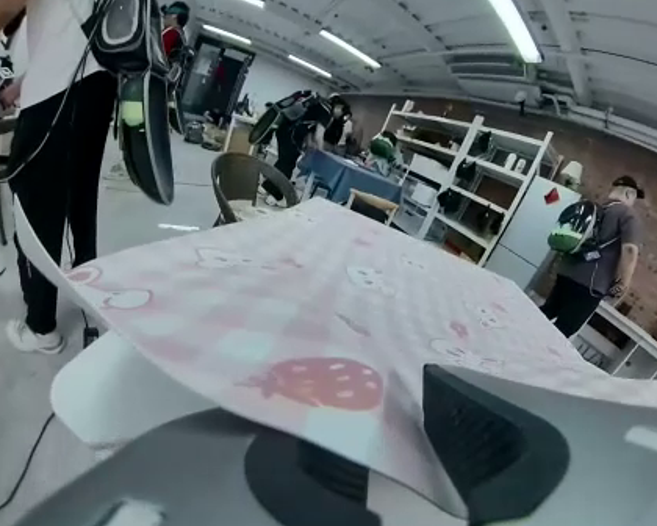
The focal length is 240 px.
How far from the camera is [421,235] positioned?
9.420 ft

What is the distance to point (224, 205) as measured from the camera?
1.07m

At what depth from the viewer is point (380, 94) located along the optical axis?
15.350ft

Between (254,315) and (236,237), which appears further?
(236,237)

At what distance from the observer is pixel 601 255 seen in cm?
79.4

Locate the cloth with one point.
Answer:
[302, 317]

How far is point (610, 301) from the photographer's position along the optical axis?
4.158 ft

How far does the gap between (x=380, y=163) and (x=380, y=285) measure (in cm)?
296.9

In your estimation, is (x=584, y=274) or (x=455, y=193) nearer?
(x=584, y=274)

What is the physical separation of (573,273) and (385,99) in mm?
5183

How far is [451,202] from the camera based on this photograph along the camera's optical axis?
2.64m

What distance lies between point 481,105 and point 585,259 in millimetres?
3116

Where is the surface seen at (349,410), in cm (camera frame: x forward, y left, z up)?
(16.3, -1.1, -11.1)

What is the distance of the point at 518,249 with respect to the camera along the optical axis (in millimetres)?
1817

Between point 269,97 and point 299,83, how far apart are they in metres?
0.88

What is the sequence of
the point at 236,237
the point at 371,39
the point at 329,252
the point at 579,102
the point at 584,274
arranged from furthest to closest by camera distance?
the point at 371,39 → the point at 579,102 → the point at 584,274 → the point at 329,252 → the point at 236,237

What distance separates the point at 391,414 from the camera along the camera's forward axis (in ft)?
0.55

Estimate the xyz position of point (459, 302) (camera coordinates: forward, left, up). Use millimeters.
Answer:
(381, -234, -76)
